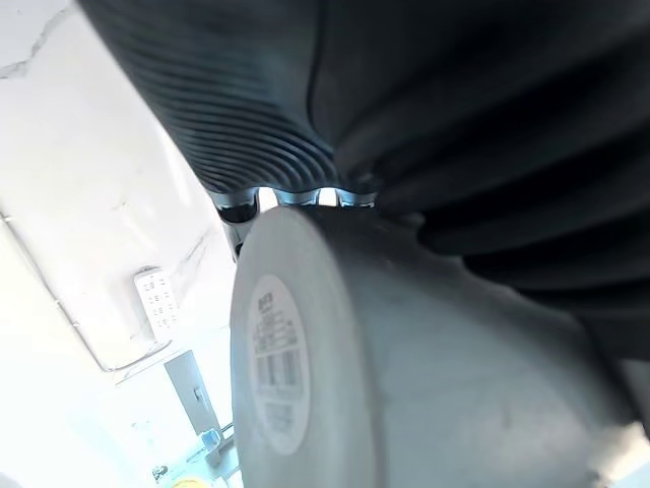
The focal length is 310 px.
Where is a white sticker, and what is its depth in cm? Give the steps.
Location: (278, 358)
Opposite edges: (274, 276), (283, 454)
Apparent size = √((283 - 274)² + (454 - 276)²) = 178 px
Actual size ≈ 4.7 cm
Distance from the camera = focal length × actual size / apparent size = 310 × 4.7 / 178 = 8.2 cm
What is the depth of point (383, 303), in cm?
6.1
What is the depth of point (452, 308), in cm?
6.4
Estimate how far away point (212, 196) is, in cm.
10.4
